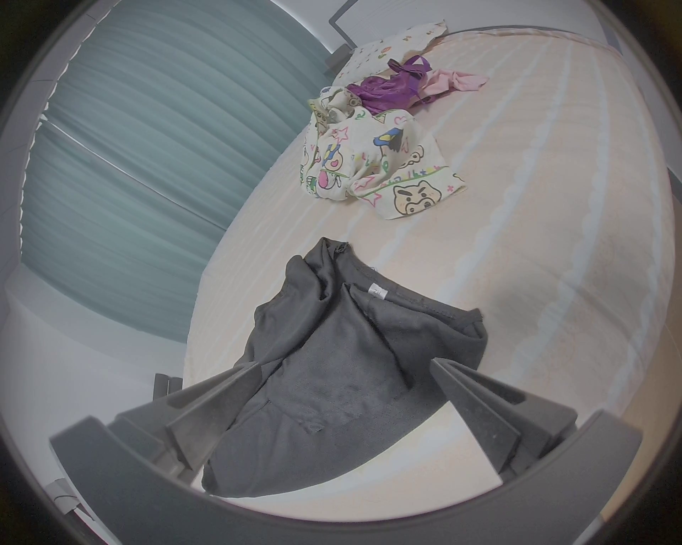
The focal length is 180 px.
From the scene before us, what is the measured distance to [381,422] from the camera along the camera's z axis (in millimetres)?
111

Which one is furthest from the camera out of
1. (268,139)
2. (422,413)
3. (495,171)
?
(268,139)

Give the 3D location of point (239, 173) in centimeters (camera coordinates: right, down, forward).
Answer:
(-79.5, -78.4, 123.2)

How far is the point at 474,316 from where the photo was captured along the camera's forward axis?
0.114 metres

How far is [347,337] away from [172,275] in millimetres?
2056

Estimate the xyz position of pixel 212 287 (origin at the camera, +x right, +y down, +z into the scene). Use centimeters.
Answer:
(-57.7, 6.8, 72.3)

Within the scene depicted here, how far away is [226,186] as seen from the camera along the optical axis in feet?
4.068

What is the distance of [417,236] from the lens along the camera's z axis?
179mm

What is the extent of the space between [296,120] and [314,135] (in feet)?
4.429

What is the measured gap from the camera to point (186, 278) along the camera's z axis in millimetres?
1494

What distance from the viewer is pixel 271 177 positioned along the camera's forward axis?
79.5 cm

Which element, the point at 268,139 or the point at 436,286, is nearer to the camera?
the point at 436,286

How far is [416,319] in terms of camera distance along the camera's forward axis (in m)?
0.136

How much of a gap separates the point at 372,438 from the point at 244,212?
1.044m

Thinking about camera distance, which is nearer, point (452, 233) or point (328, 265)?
point (452, 233)

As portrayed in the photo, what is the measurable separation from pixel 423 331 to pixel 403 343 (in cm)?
1.8

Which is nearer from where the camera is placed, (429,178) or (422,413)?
(422,413)

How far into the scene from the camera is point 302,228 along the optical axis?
0.345 m

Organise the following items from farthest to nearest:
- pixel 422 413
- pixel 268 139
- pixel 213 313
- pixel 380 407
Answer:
pixel 268 139, pixel 213 313, pixel 380 407, pixel 422 413

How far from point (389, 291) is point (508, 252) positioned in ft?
0.360

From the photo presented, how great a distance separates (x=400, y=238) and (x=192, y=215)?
1.712 metres

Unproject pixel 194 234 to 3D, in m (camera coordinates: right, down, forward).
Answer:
(-1.263, -0.331, 1.319)

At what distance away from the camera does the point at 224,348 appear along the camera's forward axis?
37.4cm
